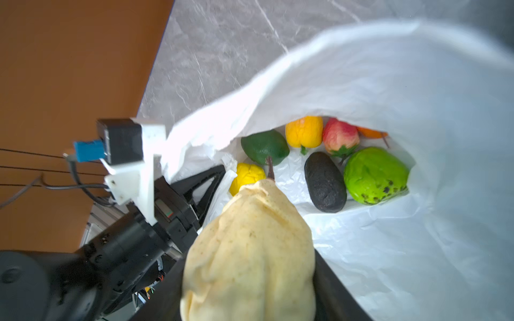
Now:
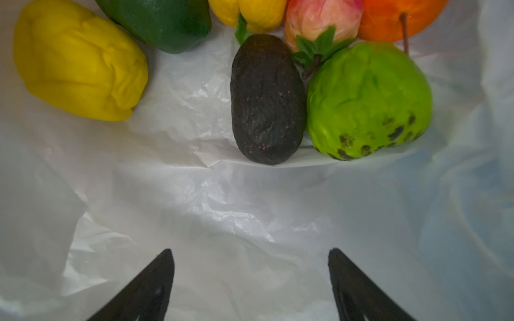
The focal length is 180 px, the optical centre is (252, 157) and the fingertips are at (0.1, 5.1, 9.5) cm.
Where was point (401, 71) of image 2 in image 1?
[379, 163]
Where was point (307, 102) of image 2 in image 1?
[344, 180]
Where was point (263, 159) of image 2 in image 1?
[329, 210]
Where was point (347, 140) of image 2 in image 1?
[365, 196]
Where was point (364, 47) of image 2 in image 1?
[361, 154]
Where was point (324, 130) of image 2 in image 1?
[354, 192]
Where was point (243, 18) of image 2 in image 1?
[302, 145]
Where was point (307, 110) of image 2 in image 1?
[345, 184]
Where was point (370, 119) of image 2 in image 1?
[370, 186]
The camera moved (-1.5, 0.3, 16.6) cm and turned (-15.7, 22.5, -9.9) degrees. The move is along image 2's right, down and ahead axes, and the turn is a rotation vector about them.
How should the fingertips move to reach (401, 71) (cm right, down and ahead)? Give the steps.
Match in image 1: (379, 163)
Lens distortion: small
With the camera's turn undone = (379, 163) rotated by (15.7, -22.5, 9.9) degrees = (295, 129)
Shift in x = 295 - 401 = -106 px
Pixels from centre = 295 - 252 = 43 px
Depth = (focal length * move right - pixels from centre * move ahead) / shift = (180 * (-1.5) - 43 * 16.6) / (-106) = (-270 - 713.8) / (-106) = -983.8 / (-106) = 9.3 cm
Right of the camera: about 7.7 cm
Down from the camera: about -4.2 cm
Offset = (right, down, depth) - fingertips = (7.7, -4.2, 9.3) - (0.1, 5.1, 9.5) = (7.6, -9.3, -0.2) cm
Would closing now pinch that exact spot? no
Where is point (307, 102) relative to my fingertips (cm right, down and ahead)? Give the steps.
Match in image 1: (344, 180)
Lens distortion: small
With the camera's turn undone = (344, 180) rotated by (15.7, -22.5, 9.9) degrees = (266, 138)
Shift in x = 266 - 307 = -41 px
Pixels from centre = 266 - 252 = 14 px
Depth = (focal length * move right - pixels from centre * move ahead) / shift = (180 * (-1.5) - 14 * 16.6) / (-41) = (-270 - 232.4) / (-41) = -502.4 / (-41) = 12.3 cm
Right of the camera: about 3.8 cm
Down from the camera: about -3.5 cm
Offset = (right, down, depth) - fingertips = (3.8, -3.5, 12.3) - (0.1, 5.1, 9.5) = (3.7, -8.6, 2.8) cm
Would closing now pinch that exact spot? no
